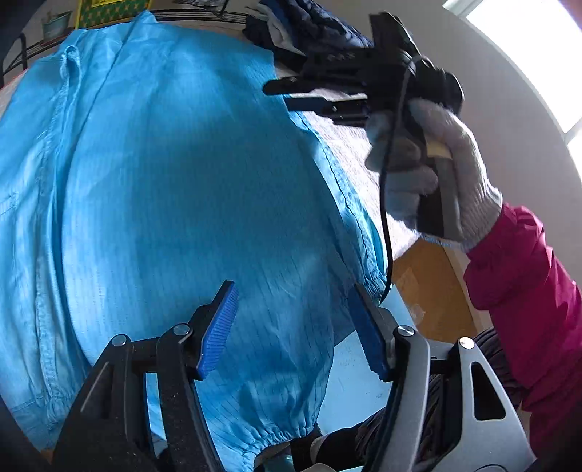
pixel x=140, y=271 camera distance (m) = 0.129
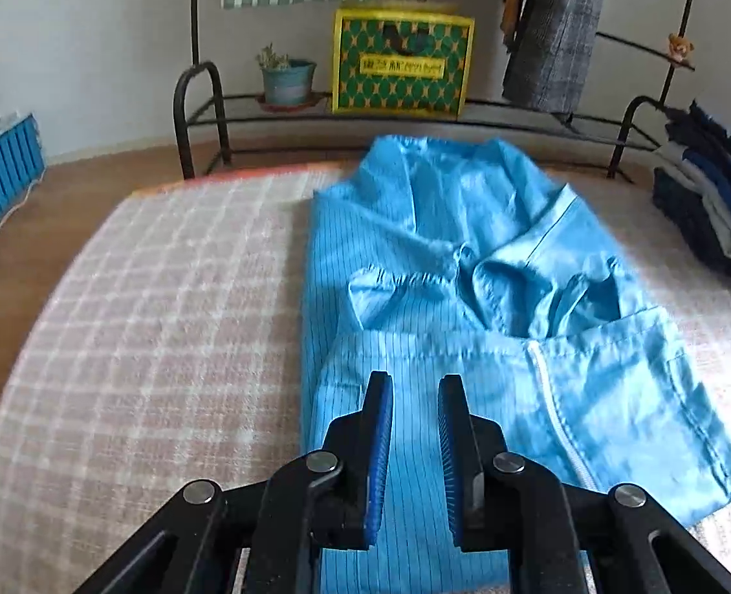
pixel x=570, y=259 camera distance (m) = 0.353
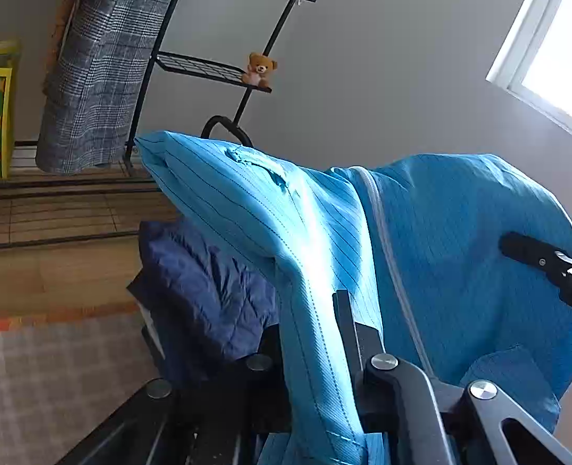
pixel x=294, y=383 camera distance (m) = 0.071
